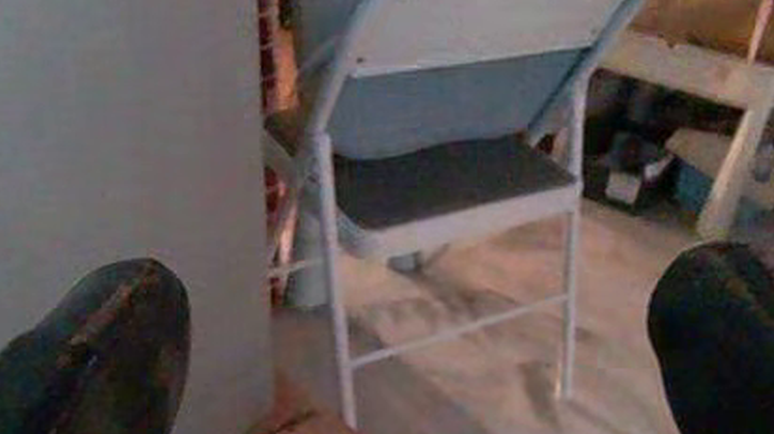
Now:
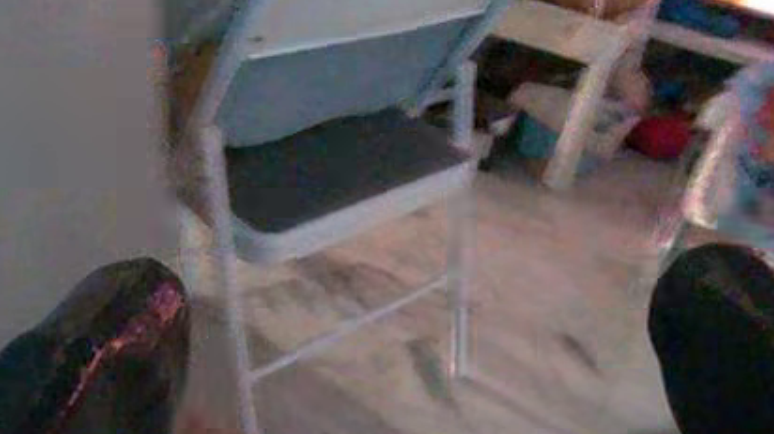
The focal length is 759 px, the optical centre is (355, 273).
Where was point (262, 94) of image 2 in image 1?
[374, 110]
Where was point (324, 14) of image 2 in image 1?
[422, 38]
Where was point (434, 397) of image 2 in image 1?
[539, 416]
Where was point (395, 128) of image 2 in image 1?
[508, 152]
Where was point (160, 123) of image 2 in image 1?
[259, 114]
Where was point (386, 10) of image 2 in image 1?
[484, 37]
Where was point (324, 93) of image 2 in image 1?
[435, 114]
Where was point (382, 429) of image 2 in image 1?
out of view
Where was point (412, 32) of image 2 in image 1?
[518, 61]
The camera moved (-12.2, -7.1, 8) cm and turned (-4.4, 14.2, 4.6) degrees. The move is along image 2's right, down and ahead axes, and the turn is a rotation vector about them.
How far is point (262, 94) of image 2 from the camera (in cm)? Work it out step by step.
Match in image 1: (374, 110)
Lens distortion: small
Without the rotation = (374, 110) rotated by (4.4, -14.2, -4.6) degrees = (165, 49)
Parallax in x = 165 - 262 = -97 px
Pixels from centre = 165 - 355 = -190 px
Depth = (focal length * move right - pixels from centre * move ahead) / parallax = (759 * (-12.2) - (-190) * 8) / (-97) = (-9259.8 - (-1520)) / (-97) = -7739.8 / (-97) = 79.8 cm
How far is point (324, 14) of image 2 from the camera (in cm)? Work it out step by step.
Match in image 1: (422, 38)
Lens distortion: small
Without the rotation = (422, 38) rotated by (4.4, -14.2, -4.6) degrees = (210, -28)
Parallax in x = 210 - 324 = -114 px
Pixels from centre = 210 - 355 = -145 px
Depth = (focal length * move right - pixels from centre * move ahead) / parallax = (759 * (-12.2) - (-145) * 8) / (-114) = (-9259.8 - (-1160)) / (-114) = -8099.8 / (-114) = 71.1 cm
